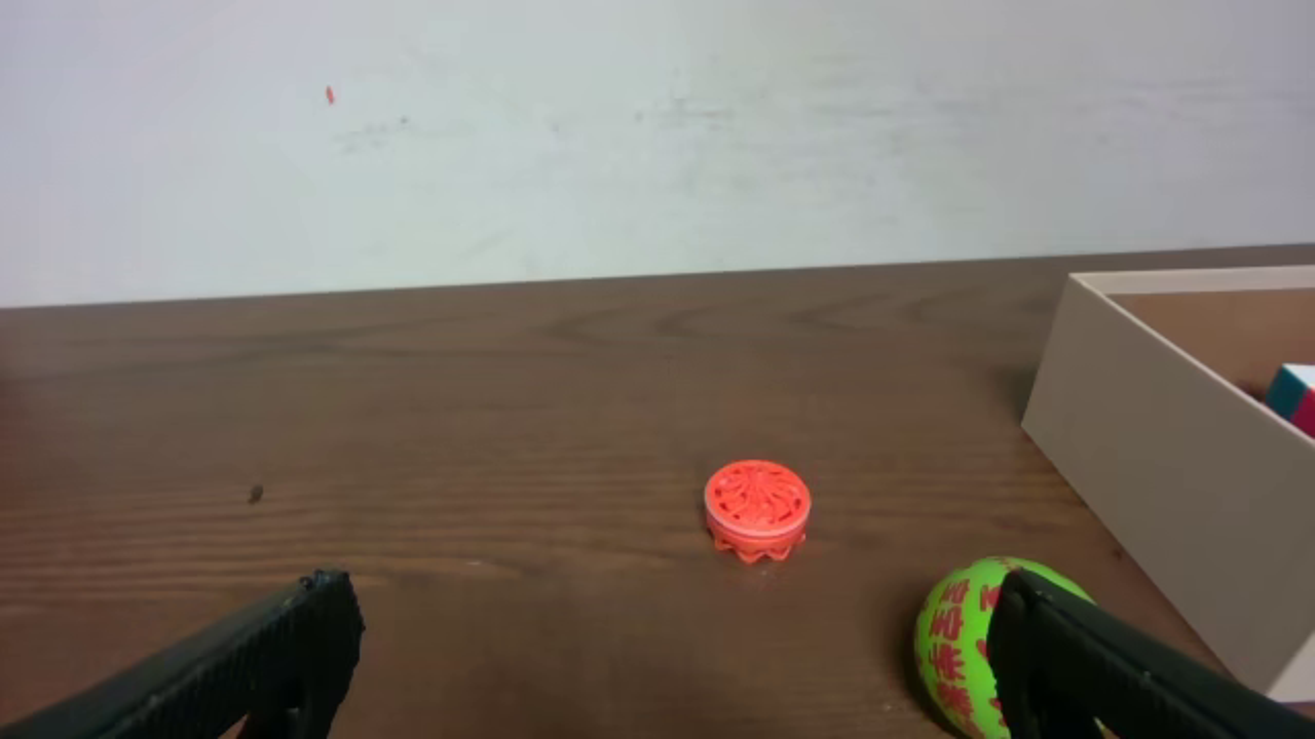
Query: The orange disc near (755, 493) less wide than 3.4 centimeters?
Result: nope
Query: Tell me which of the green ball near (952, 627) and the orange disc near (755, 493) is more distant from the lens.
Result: the orange disc
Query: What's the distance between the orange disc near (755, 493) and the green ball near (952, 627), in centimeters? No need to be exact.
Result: 12 centimeters
